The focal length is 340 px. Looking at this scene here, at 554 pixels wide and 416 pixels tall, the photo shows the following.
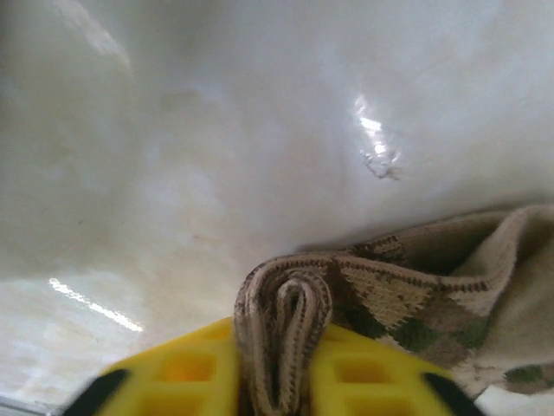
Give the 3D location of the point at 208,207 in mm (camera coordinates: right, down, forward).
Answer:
(-15, -1, 79)

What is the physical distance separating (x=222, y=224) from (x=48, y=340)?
8.4 centimetres

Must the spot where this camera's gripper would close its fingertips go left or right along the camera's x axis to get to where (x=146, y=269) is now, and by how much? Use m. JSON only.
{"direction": "left", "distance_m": 0.035}

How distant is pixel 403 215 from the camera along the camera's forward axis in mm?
83

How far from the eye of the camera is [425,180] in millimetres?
76

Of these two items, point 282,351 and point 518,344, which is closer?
point 282,351

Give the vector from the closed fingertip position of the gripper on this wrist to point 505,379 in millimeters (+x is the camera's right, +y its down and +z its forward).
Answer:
(73, 19, 12)

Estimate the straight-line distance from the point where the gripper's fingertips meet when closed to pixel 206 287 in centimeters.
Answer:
2.4

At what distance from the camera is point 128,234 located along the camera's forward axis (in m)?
0.083

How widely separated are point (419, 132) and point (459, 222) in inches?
1.15

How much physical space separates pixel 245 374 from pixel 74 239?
5.3 cm

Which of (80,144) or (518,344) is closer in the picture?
(80,144)

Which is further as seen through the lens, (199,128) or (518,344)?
(518,344)

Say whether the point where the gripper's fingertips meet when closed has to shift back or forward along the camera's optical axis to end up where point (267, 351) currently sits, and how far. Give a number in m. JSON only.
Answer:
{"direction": "back", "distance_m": 0.027}

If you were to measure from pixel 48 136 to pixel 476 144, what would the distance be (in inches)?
3.38

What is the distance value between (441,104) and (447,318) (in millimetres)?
53

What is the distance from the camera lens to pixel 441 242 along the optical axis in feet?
0.279

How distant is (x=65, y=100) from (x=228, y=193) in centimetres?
3.5

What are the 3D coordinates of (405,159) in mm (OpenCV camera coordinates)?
(29, -11, 72)

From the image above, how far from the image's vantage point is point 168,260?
0.090 metres

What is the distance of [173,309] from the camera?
0.106 metres

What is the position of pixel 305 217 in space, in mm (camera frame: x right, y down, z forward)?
(8, 1, 82)

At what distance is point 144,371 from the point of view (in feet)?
0.208

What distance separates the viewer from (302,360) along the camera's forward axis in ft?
0.217

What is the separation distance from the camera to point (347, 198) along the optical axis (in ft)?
0.258
